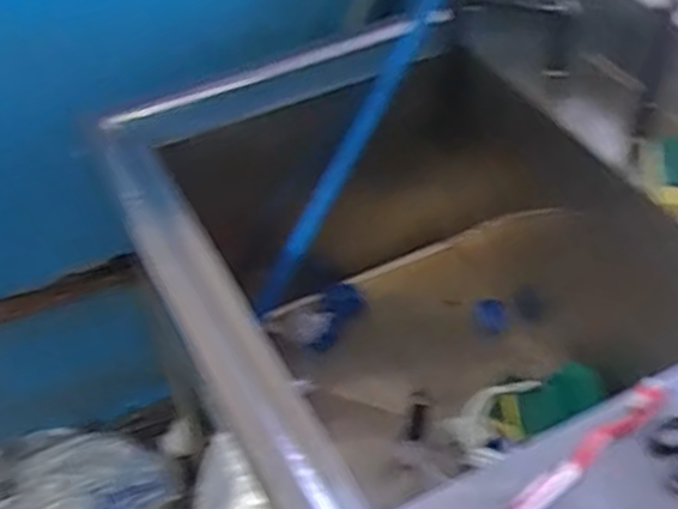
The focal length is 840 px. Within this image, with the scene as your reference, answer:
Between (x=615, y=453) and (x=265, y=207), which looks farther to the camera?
(x=265, y=207)

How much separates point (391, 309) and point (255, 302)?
0.217 meters

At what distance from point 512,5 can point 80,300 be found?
3.094 feet

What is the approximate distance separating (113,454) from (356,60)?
2.975ft

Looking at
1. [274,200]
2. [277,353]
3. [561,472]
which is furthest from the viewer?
[277,353]

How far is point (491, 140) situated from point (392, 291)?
0.277 m

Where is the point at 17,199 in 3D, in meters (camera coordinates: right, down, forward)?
(-0.615, -0.105, 1.608)

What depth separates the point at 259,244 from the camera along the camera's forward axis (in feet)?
3.869

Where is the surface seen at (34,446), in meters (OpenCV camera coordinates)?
(-0.616, 0.387, 1.681)

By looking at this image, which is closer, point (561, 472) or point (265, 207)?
point (561, 472)

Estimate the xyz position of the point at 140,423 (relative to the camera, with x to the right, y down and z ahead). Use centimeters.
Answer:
(-43.6, 37.2, 183.6)

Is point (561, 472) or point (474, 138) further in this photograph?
point (474, 138)

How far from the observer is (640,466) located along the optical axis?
660 millimetres

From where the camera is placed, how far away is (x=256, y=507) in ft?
3.195

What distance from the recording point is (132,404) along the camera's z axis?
71.11 inches

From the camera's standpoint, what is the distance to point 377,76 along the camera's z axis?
106.2cm

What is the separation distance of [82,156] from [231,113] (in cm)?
51.0

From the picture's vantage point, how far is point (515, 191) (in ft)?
4.514

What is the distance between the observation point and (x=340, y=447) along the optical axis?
1.130 m

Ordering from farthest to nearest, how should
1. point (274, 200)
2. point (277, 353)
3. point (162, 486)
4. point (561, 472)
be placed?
point (162, 486) → point (277, 353) → point (274, 200) → point (561, 472)

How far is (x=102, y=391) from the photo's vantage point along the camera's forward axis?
1787mm

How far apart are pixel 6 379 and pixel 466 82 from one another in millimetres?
1206

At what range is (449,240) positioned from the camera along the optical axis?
1366 mm
